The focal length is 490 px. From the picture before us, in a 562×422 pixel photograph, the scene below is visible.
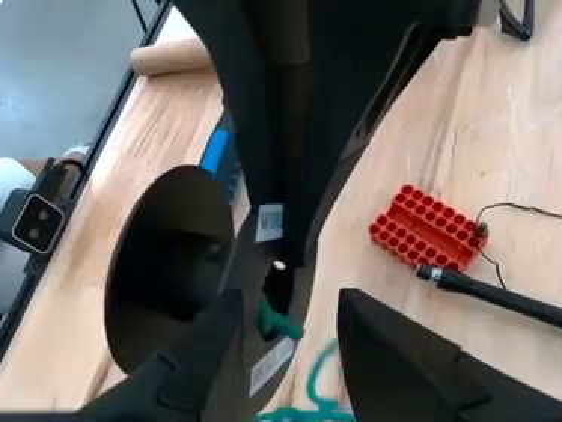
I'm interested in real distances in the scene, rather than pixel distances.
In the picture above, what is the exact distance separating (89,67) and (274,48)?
187.8cm

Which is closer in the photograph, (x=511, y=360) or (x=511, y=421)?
(x=511, y=421)

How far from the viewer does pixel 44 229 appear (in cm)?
41.6

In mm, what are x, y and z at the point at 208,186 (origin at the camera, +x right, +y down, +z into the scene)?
(-23, -8, 151)

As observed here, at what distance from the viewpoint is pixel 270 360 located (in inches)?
5.31

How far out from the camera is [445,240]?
329 millimetres

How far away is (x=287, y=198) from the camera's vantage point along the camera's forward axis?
0.13 m

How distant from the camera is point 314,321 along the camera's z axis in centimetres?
33.8

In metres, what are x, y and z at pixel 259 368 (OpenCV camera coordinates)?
(-0.006, 0.043, 0.130)

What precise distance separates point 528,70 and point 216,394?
394mm

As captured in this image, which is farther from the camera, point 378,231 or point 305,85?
point 378,231

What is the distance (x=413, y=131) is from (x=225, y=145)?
14.6 centimetres

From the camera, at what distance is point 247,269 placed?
11.9 centimetres

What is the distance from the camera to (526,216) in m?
0.33

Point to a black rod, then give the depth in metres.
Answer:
[513, 303], 0.299 metres

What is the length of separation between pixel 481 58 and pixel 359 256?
0.624 ft

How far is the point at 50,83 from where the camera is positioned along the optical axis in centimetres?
179.9

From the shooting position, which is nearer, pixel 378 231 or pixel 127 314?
pixel 127 314
